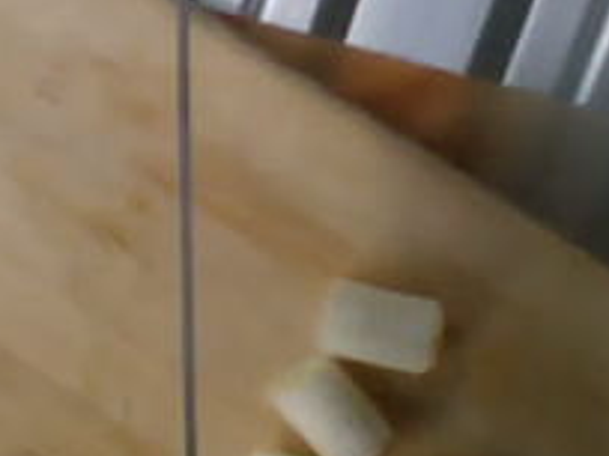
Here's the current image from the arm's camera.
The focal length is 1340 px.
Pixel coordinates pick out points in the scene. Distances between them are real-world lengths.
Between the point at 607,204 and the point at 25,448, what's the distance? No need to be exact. Just about 16 cm.
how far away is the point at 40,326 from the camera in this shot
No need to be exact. I'd say 34 cm.
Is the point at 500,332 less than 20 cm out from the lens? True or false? False
